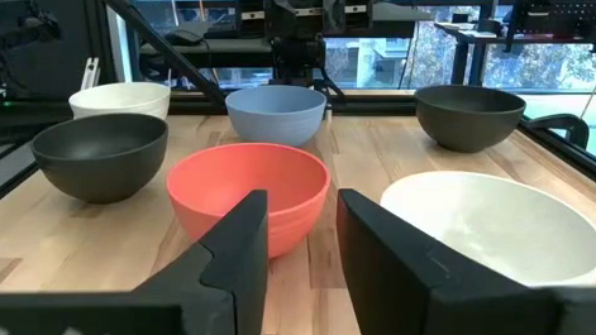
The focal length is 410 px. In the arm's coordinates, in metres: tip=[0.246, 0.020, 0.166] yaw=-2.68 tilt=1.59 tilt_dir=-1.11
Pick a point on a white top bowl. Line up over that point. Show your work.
White top bowl: at (511, 228)
Going straight down, the gripper lands: below the image
Error right in the image ≈ 0.201 m
Error up in the image ≈ 0.214 m
Image right, in the arm's axes = (cos(yaw), sin(yaw)) = (cos(-2.68), sin(-2.68)) = (-0.895, -0.445)
Image up, in the arm's axes = (-sin(yaw), cos(yaw)) = (0.445, -0.895)
Move = error right × image right + error up × image up = 0.201 × (-0.895, -0.445) + 0.214 × (0.445, -0.895) = (-0.085, -0.281) m
Goal = tip + move = (0.246, 0.020) + (-0.085, -0.281) = (0.161, -0.261) m
Length of the move = √((-0.085)² + (-0.281)²) = 0.294 m
Already lined up (within 0.02 m)? 0.294 ≥ 0.02, so no
